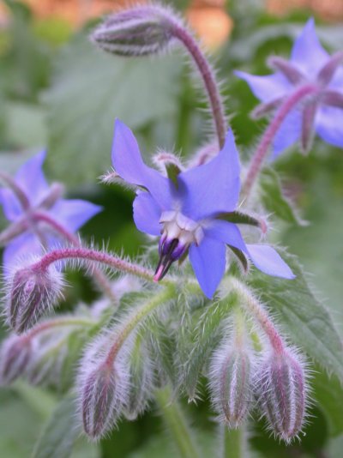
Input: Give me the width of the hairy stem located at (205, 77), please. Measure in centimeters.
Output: 0.2
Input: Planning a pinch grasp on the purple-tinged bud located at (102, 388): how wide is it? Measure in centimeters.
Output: 0.6
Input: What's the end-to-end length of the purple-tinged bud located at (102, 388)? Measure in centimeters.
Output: 1.3
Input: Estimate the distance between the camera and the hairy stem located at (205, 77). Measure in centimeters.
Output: 16.4
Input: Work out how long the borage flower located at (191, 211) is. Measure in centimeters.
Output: 2.6
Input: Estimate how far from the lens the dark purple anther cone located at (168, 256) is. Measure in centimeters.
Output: 13.6
